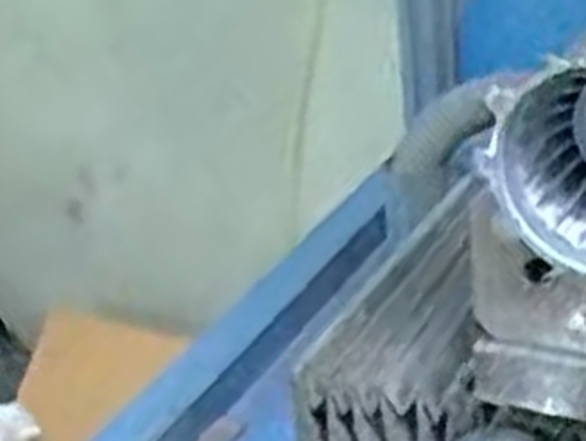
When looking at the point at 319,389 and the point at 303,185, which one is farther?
the point at 303,185

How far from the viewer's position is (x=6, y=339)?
221.9 cm

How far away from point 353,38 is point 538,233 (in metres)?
1.06

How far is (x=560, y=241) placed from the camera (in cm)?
51.9

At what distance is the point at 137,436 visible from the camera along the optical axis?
0.93 m

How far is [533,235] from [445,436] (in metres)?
0.17

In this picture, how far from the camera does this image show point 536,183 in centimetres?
52.7

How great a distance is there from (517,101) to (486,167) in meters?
0.03

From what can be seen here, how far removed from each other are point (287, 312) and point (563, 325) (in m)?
0.51

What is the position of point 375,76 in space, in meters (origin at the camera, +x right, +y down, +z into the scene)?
(0.101, -0.177, 1.583)

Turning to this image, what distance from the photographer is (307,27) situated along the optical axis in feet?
5.01

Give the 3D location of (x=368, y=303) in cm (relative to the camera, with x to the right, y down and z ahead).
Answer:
(4.2, 4.7, 72.1)

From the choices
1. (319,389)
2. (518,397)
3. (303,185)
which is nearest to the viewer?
(518,397)

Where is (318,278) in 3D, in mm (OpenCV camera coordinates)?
(22, 49, 1100)

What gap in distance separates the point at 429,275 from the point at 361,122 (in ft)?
2.91

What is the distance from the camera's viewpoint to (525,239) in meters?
0.51

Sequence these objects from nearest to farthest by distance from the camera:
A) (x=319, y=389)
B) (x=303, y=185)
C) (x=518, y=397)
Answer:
(x=518, y=397) < (x=319, y=389) < (x=303, y=185)

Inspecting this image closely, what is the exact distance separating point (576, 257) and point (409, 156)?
608mm

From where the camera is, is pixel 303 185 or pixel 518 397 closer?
pixel 518 397

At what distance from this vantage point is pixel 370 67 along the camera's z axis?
1.58m

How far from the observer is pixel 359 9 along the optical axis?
1.53 metres

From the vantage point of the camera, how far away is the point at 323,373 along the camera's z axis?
0.66 metres
